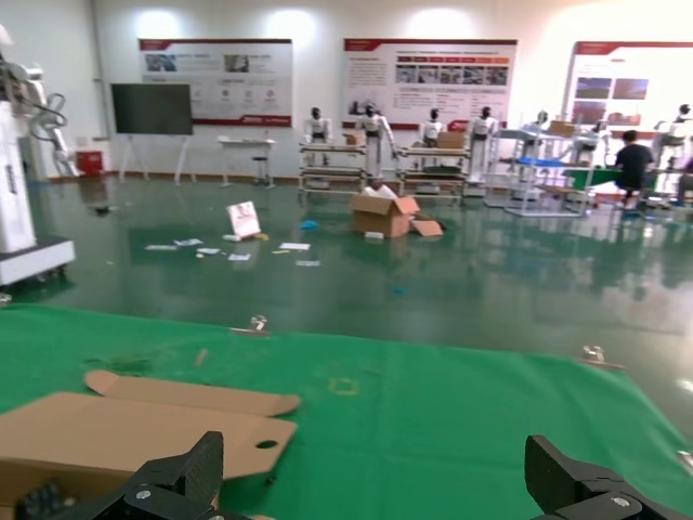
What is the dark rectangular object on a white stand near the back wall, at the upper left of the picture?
a large display screen
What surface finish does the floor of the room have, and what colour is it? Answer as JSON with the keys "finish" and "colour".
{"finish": "glossy", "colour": "green"}
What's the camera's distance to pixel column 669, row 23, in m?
5.72 m
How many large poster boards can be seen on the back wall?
There are three poster boards on the back wall.
